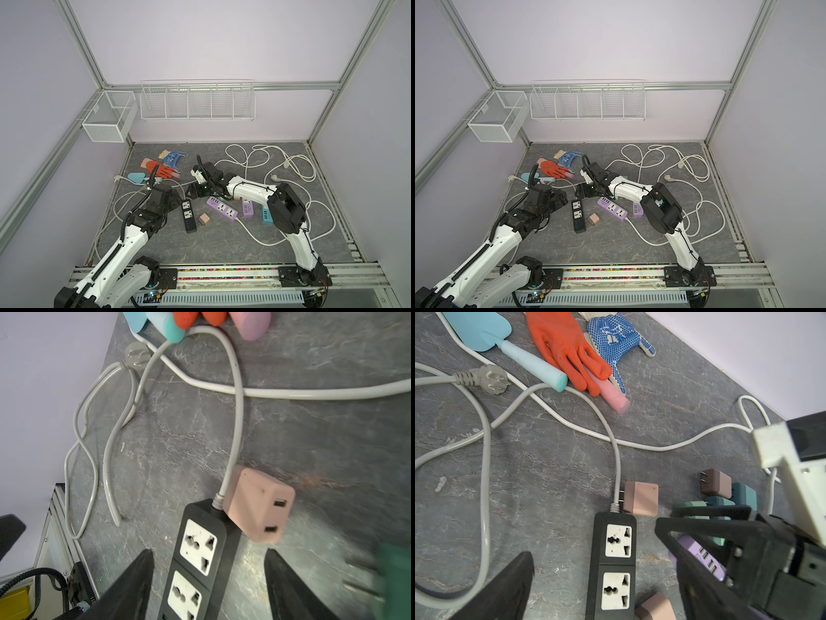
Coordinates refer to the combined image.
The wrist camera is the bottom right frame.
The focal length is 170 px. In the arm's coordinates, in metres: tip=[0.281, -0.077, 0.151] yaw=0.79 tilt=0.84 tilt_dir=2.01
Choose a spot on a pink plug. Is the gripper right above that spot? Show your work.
Pink plug: pixel (641, 498)
Where the gripper would land: (559, 541)
Offset right in the image ≈ 0.103 m
Offset up in the image ≈ 0.048 m
Image right, in the arm's axes = (cos(yaw), sin(yaw)) = (cos(0.79), sin(0.79)) = (0.704, 0.710)
Image up, in the arm's axes = (-sin(yaw), cos(yaw)) = (-0.710, 0.704)
Move = offset right × image right + offset up × image up = 0.103 × (0.704, 0.710) + 0.048 × (-0.710, 0.704) = (0.038, 0.107) m
New position = tip + move = (0.281, -0.077) + (0.038, 0.107) = (0.319, 0.030) m
Length of the move = √(0.038² + 0.107²) = 0.114 m
Lined up (within 0.02 m)? 0.114 ≥ 0.02, so no
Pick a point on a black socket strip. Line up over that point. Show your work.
Black socket strip: pixel (615, 561)
Where the gripper would land: (559, 541)
Offset right in the image ≈ 0.062 m
Offset up in the image ≈ -0.021 m
Image right, in the arm's axes = (cos(yaw), sin(yaw)) = (cos(0.79), sin(0.79)) = (0.704, 0.710)
Image up, in the arm's axes = (-sin(yaw), cos(yaw)) = (-0.710, 0.704)
Move = offset right × image right + offset up × image up = 0.062 × (0.704, 0.710) + (-0.021) × (-0.710, 0.704) = (0.059, 0.029) m
New position = tip + move = (0.281, -0.077) + (0.059, 0.029) = (0.340, -0.048) m
Length of the move = √(0.059² + 0.029²) = 0.066 m
Lined up before the move (within 0.02 m)? 0.066 ≥ 0.02, so no
